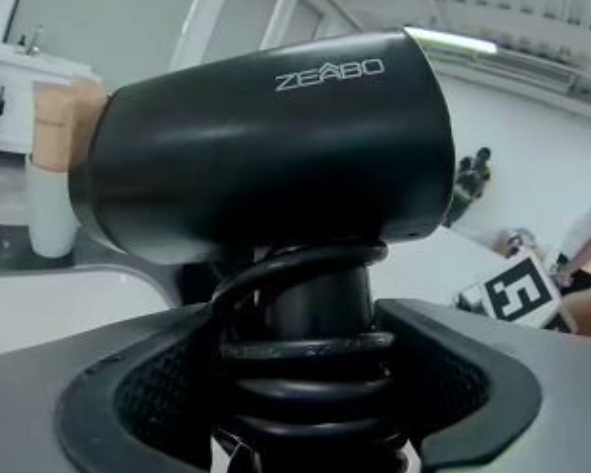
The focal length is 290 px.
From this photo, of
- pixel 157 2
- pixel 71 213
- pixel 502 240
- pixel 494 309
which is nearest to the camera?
pixel 494 309

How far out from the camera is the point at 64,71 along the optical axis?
1.514m

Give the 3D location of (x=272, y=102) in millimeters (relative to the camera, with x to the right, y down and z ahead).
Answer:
(-7, -42, 84)

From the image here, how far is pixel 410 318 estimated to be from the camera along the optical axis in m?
0.098

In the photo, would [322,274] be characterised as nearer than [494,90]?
Yes

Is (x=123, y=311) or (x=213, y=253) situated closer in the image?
(x=213, y=253)

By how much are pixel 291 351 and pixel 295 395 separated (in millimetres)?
14

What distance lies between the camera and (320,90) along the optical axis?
82 millimetres

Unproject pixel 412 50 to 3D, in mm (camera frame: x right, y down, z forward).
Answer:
(40, -60, 79)

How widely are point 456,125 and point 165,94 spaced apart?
15.779 ft

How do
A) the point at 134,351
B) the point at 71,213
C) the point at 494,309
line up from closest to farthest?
the point at 134,351 → the point at 494,309 → the point at 71,213

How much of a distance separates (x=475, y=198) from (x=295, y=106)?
14.806ft

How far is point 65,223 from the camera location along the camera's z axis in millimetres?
307

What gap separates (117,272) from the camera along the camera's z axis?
363 millimetres

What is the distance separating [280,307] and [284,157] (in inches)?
1.99

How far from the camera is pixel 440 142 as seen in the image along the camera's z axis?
80mm

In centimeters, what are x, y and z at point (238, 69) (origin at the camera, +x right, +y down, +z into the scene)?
(-2.0, -5.7, 8.8)

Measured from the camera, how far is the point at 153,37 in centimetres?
221.2

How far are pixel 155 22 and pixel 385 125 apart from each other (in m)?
3.182

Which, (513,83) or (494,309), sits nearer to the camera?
(494,309)

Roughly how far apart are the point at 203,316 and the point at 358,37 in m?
0.113

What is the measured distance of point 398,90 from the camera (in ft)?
0.253

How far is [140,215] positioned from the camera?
0.099 metres
